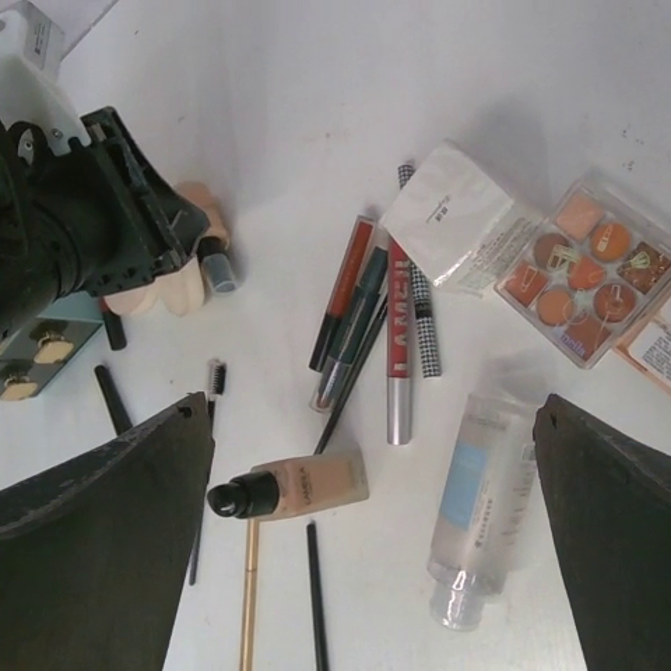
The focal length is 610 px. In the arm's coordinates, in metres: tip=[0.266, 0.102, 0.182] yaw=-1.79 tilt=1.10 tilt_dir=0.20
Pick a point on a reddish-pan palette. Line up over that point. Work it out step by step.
Reddish-pan palette: at (594, 266)
Where the gripper would land: (601, 388)
Error right in the picture ≈ 0.000 m
Error up in the picture ≈ 0.057 m
Picture right, in the arm's axes = (cos(yaw), sin(yaw)) = (cos(-1.79), sin(-1.79)) = (-0.217, -0.976)
Picture up, in the arm's axes = (-sin(yaw), cos(yaw)) = (0.976, -0.217)
Move = error right × picture right + error up × picture up = 0.000 × (-0.217, -0.976) + 0.057 × (0.976, -0.217) = (0.056, -0.012) m
Target = tip + move = (0.266, 0.102) + (0.056, -0.012) = (0.322, 0.090) m
Length of the move = √(0.056² + (-0.012)²) = 0.057 m
Lined up before moving (within 0.02 m)? 0.057 ≥ 0.02, so no
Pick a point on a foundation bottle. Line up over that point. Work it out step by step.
Foundation bottle: at (290, 488)
Where the gripper would land: (601, 388)
Error right in the picture ≈ -0.147 m
Error up in the picture ≈ -0.056 m
Picture right, in the arm's axes = (cos(yaw), sin(yaw)) = (cos(-1.79), sin(-1.79)) = (-0.217, -0.976)
Picture up, in the arm's axes = (-sin(yaw), cos(yaw)) = (0.976, -0.217)
Move = error right × picture right + error up × picture up = -0.147 × (-0.217, -0.976) + (-0.056) × (0.976, -0.217) = (-0.023, 0.156) m
Target = tip + move = (0.266, 0.102) + (-0.023, 0.156) = (0.243, 0.258) m
Length of the move = √((-0.023)² + 0.156²) = 0.158 m
Lined up before moving (within 0.02 m)? 0.158 ≥ 0.02, so no
